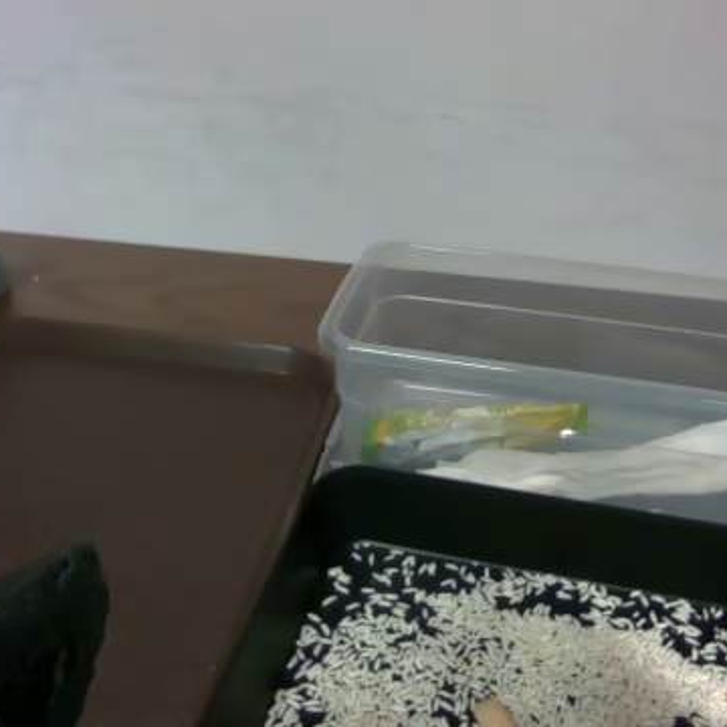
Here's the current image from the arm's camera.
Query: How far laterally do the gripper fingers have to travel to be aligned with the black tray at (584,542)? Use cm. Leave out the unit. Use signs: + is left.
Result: -8
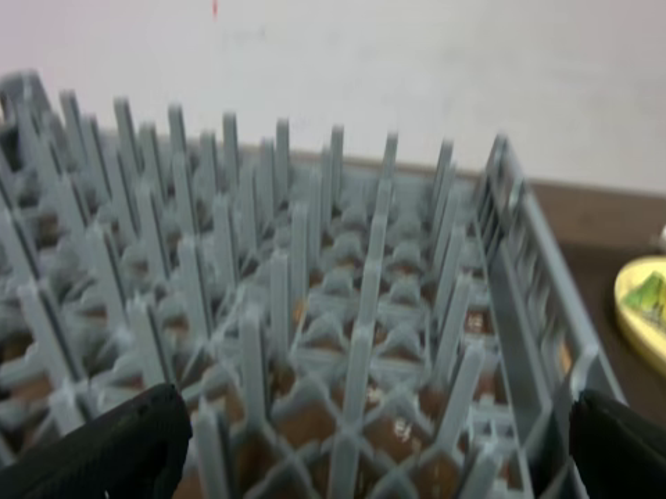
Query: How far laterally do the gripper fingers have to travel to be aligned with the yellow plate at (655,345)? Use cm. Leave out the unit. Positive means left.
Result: -22
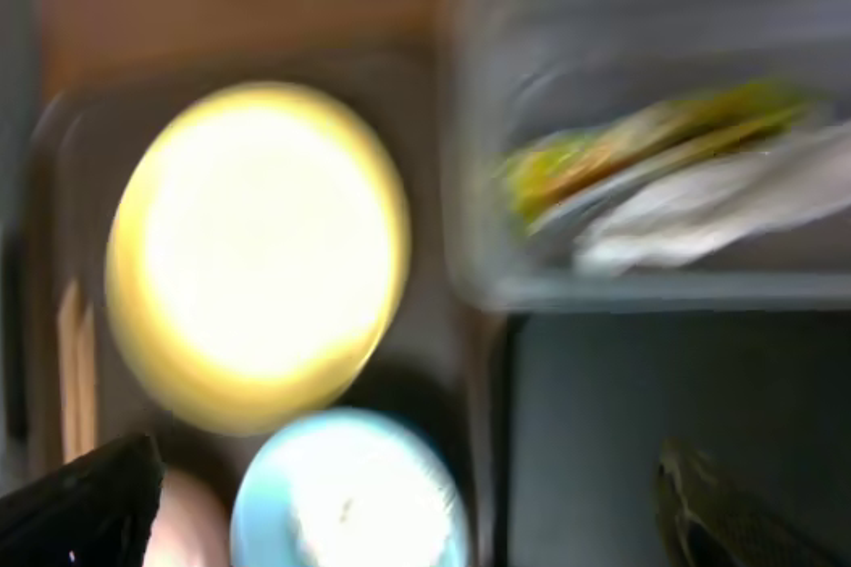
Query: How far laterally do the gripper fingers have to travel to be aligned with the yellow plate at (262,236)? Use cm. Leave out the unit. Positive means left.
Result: 8
